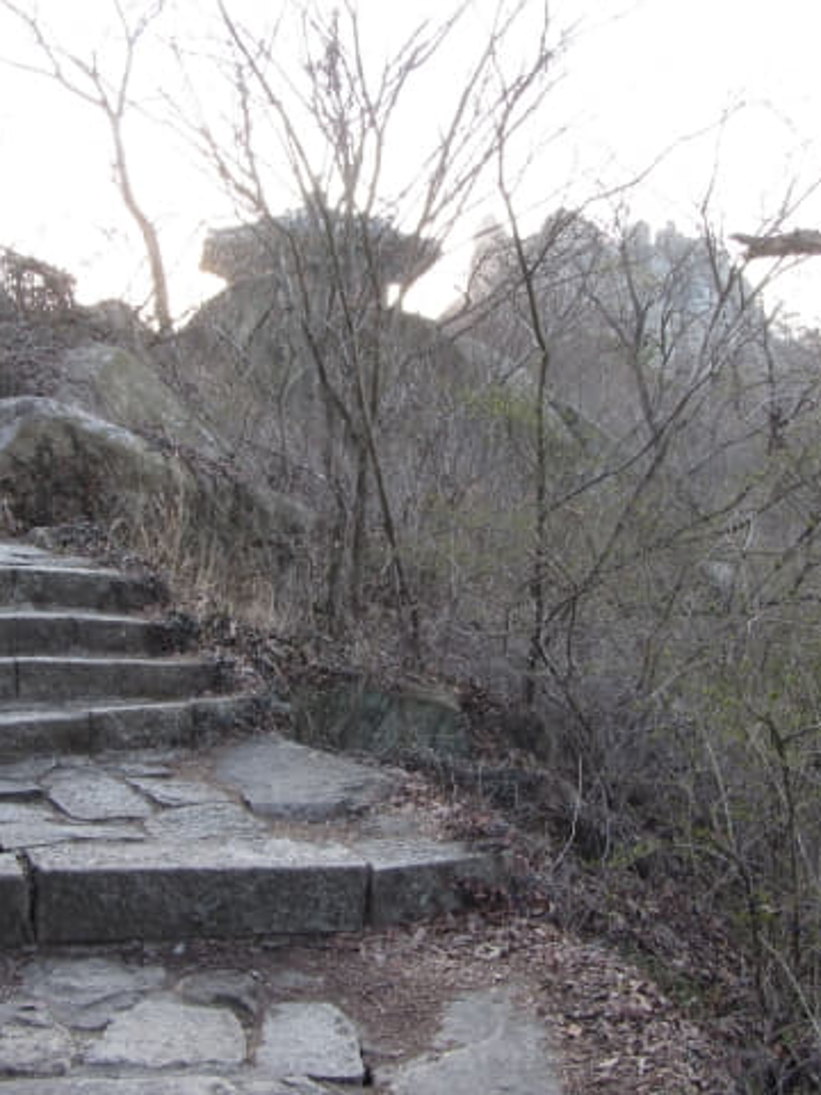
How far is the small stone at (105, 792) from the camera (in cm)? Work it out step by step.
Edge pixels: (46, 797), (150, 805)
Physical size ≈ 33.4 cm
Size in the image = sqrt((150 - 46)^2 + (805 - 797)^2) = 104 px
Focal length ≈ 1130 px
Distance from the camera = focal length * physical size / size in the image = 1130 * 33.4 / 104 = 362.9 cm
